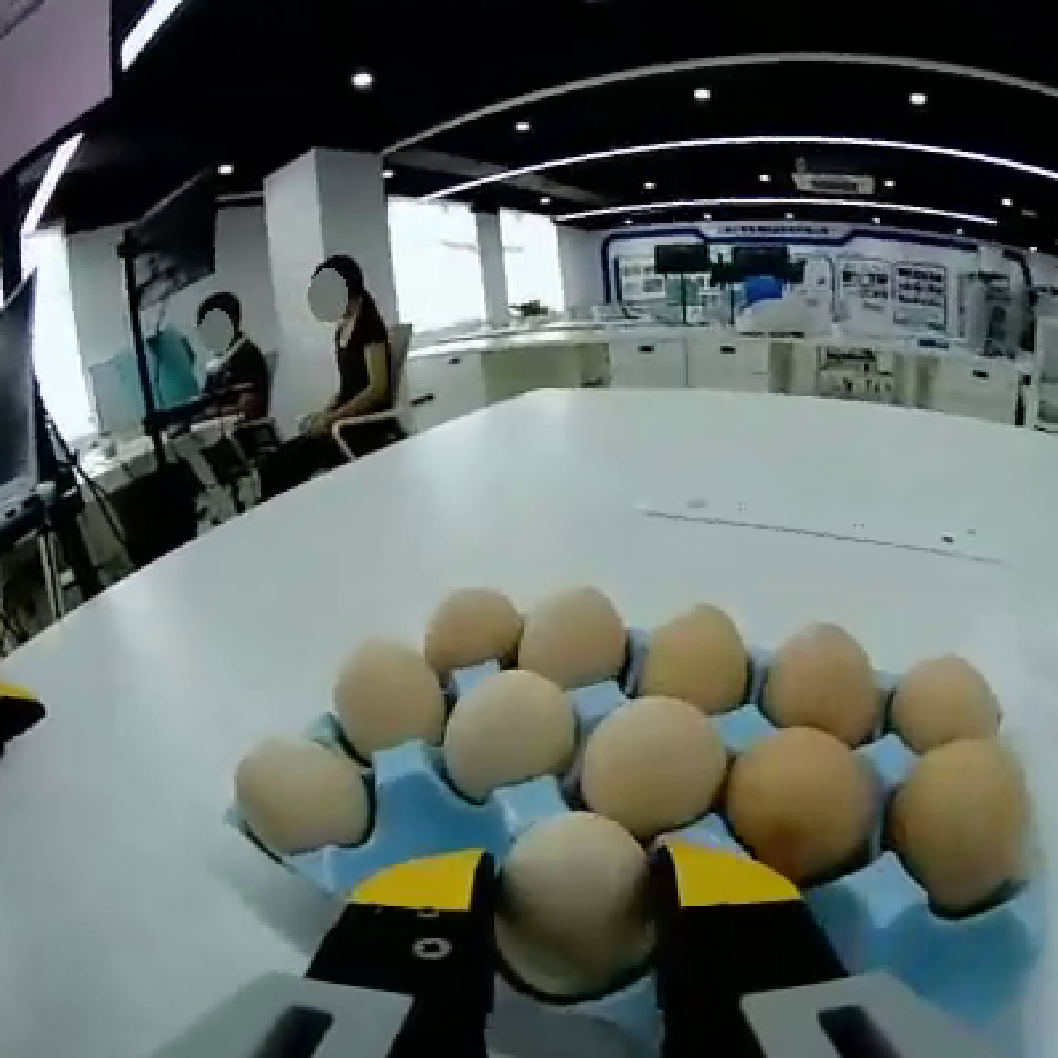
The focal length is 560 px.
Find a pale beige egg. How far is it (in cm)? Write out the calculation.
Pixel: (509, 732)
Endpoints: (489, 678), (523, 776)
Size in pixels = sqrt((523 - 489)**2 + (776 - 678)**2) = 104 px
Actual size ~ 3.2 cm
Depth = focal length * actual size / size in pixels = 560 * 3.2 / 104 = 17.2 cm
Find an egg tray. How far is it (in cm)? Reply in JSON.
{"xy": [971, 963], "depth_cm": 9.0}
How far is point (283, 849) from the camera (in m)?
0.140
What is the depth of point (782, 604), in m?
0.303
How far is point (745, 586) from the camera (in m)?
0.326
